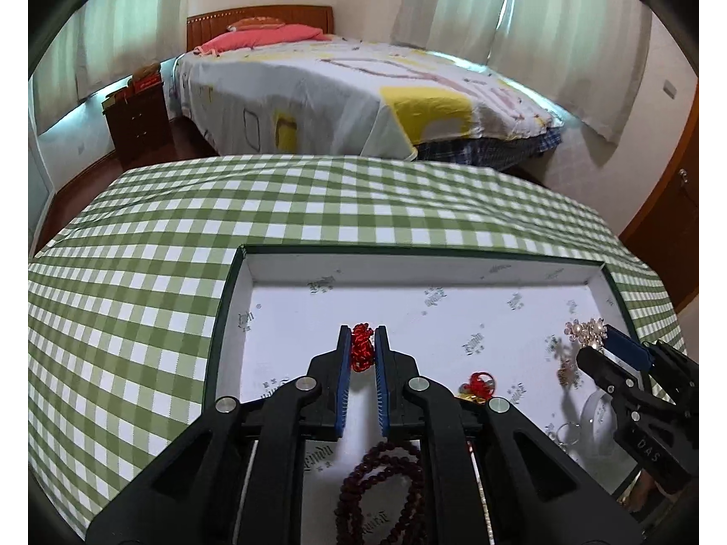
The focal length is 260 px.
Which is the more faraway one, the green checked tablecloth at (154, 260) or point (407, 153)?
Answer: point (407, 153)
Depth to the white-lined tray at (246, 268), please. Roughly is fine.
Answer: approx. 145 mm
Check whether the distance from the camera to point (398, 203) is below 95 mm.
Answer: no
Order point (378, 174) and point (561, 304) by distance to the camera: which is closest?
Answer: point (561, 304)
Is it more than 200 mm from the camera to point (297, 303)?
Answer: no
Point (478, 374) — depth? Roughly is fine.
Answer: approx. 137 mm
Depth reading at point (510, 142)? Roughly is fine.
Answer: approx. 611 mm
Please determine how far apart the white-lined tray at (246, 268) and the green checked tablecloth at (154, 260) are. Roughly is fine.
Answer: approx. 103 mm
